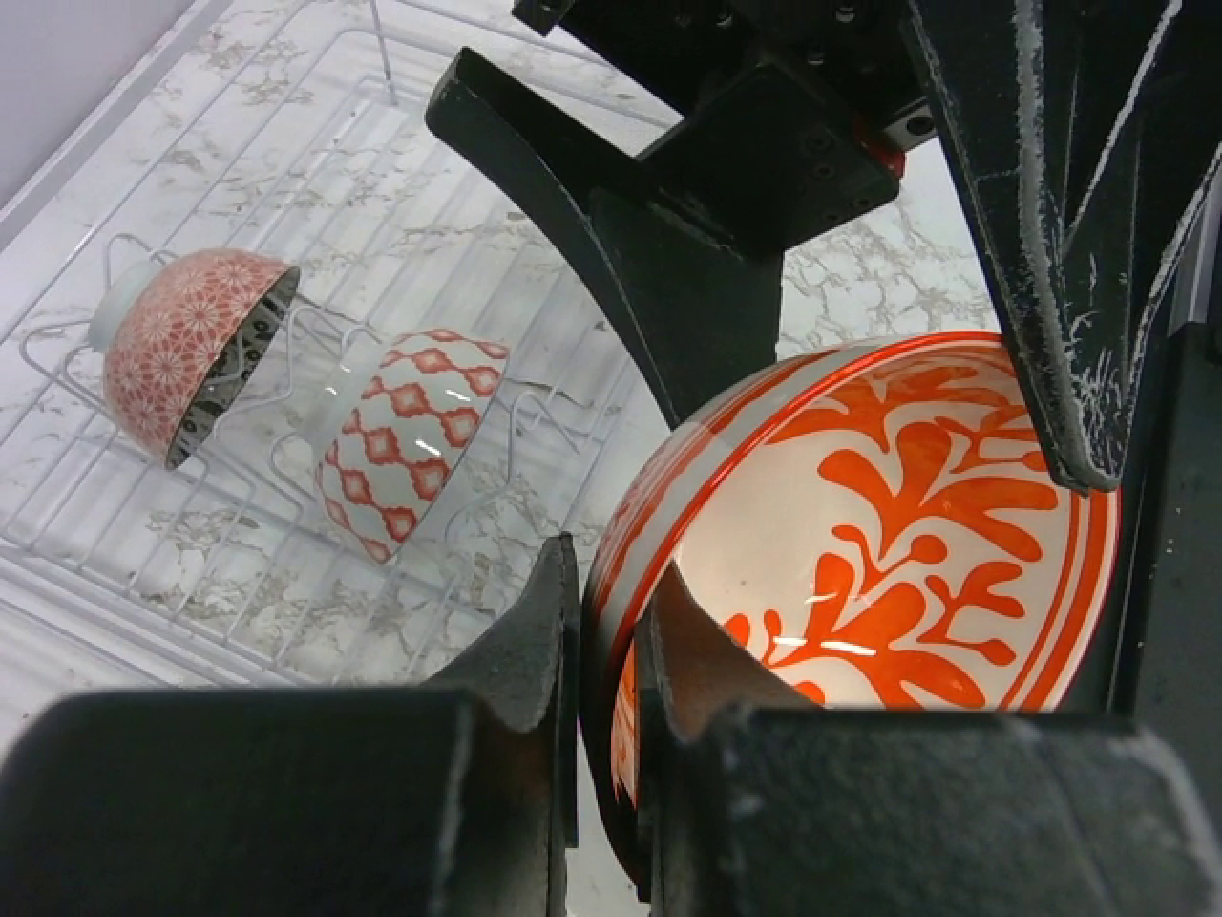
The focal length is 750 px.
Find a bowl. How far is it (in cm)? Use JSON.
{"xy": [396, 415], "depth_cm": 28.9}
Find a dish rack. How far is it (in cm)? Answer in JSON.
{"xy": [210, 564], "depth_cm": 39.9}
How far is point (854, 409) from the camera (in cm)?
15.9
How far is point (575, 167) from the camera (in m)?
0.168
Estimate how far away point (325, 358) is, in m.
0.448
